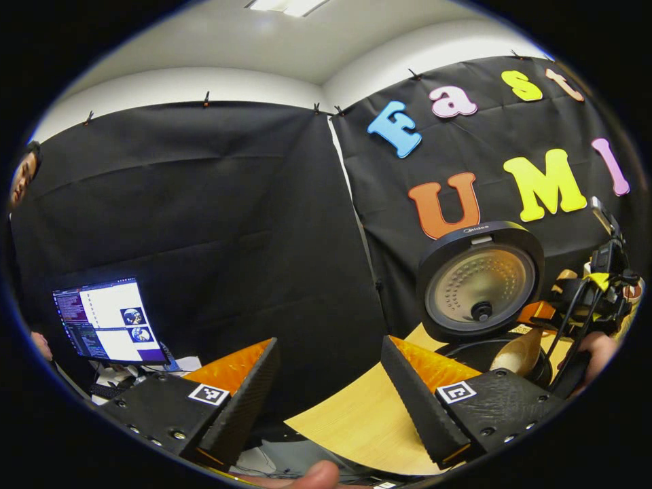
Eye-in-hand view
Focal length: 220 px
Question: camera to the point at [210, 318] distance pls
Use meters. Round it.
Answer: around 0.68 meters

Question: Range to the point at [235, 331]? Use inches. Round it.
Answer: around 29 inches

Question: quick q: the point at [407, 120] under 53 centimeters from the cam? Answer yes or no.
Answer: no

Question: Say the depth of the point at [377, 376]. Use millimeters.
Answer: around 459 millimeters

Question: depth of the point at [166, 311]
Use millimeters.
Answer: around 585 millimeters

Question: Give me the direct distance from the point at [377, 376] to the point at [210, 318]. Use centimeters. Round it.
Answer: around 61 centimeters

